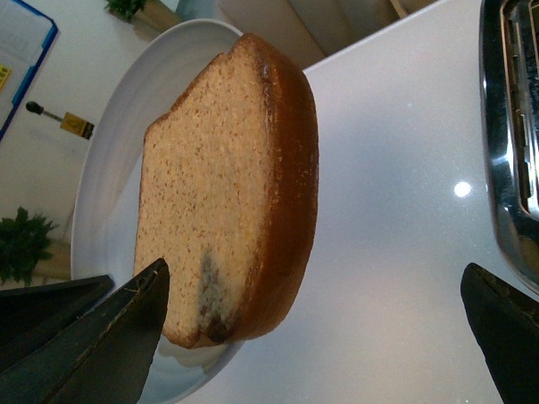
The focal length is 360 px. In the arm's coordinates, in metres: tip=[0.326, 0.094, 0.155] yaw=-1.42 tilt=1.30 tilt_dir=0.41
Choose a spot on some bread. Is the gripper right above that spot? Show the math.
Bread: pixel (228, 201)
Where the gripper would land: (313, 273)
Gap right in the image ≈ -0.017 m
Gap up in the image ≈ 0.022 m
Image right, in the arm's axes = (cos(yaw), sin(yaw)) = (cos(-1.42), sin(-1.42)) = (0.150, -0.989)
Image up, in the arm's axes = (-sin(yaw), cos(yaw)) = (0.989, 0.150)
Move = gap right × image right + gap up × image up = -0.017 × (0.150, -0.989) + 0.022 × (0.989, 0.150) = (0.019, 0.020) m
Goal = tip + move = (0.326, 0.094) + (0.019, 0.020) = (0.345, 0.114) m
Distance to move = √(0.019² + 0.020²) = 0.028 m
Lined up (within 0.02 m)? 0.028 ≥ 0.02, so no
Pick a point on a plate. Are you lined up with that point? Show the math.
Plate: pixel (161, 73)
Where the gripper would land: (313, 273)
Gap right in the image ≈ -0.091 m
Gap up in the image ≈ 0.154 m
Image right, in the arm's axes = (cos(yaw), sin(yaw)) = (cos(-1.42), sin(-1.42)) = (0.150, -0.989)
Image up, in the arm's axes = (-sin(yaw), cos(yaw)) = (0.989, 0.150)
Move = gap right × image right + gap up × image up = -0.091 × (0.150, -0.989) + 0.154 × (0.989, 0.150) = (0.139, 0.113) m
Goal = tip + move = (0.326, 0.094) + (0.139, 0.113) = (0.465, 0.207) m
Distance to move = √(0.139² + 0.113²) = 0.179 m
Lined up (within 0.02 m)? 0.179 ≥ 0.02, so no
